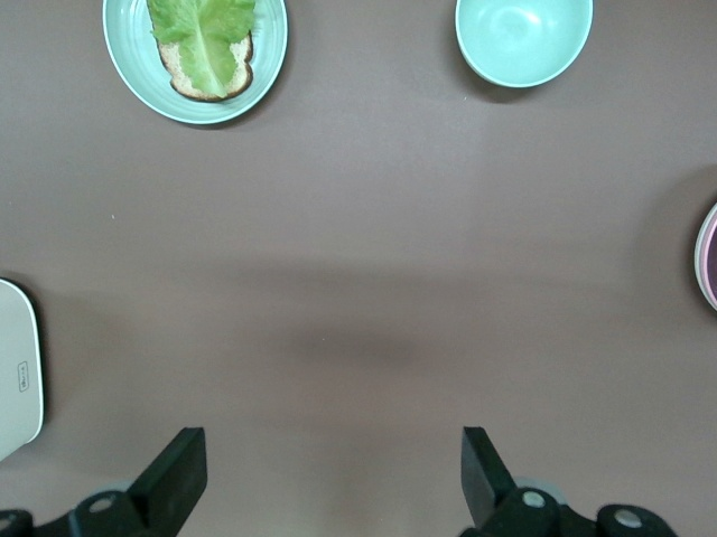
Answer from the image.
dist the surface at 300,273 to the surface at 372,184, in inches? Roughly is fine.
5 in
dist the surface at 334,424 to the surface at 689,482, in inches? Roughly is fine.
19 in
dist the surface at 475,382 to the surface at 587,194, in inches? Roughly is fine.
11 in
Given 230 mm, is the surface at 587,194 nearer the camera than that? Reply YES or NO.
NO
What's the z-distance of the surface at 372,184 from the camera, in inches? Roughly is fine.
20 in
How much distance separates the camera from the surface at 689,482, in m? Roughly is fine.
0.58 m
